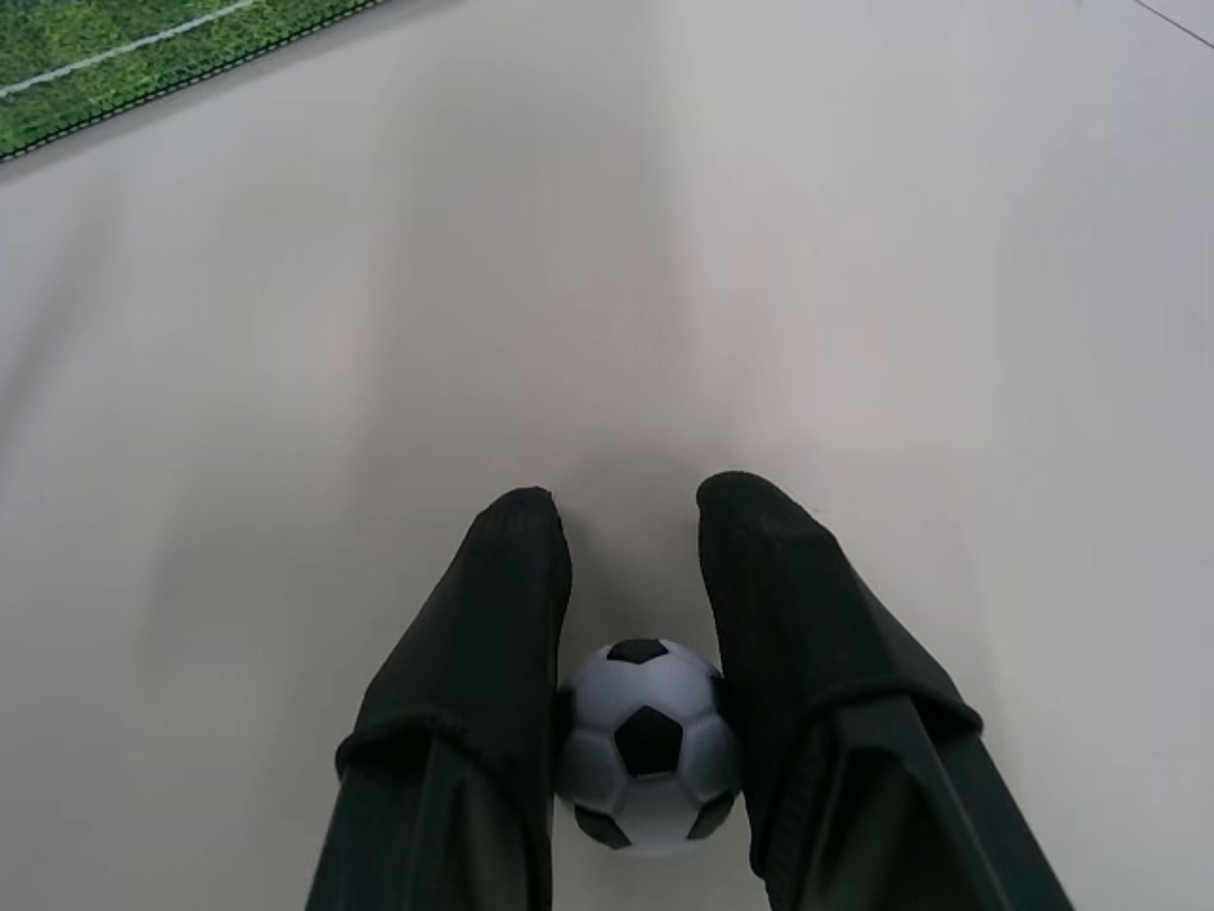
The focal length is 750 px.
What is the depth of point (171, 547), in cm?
10.3
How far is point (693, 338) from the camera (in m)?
0.12
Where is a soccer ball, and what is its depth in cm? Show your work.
Pixel: (647, 741)
Edges: (647, 640), (647, 855)
Apparent size = 855 - 640 = 215 px
Actual size ≈ 2.0 cm
Distance = focal length * actual size / apparent size = 750 * 2.0 / 215 = 7.0 cm
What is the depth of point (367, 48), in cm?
14.2
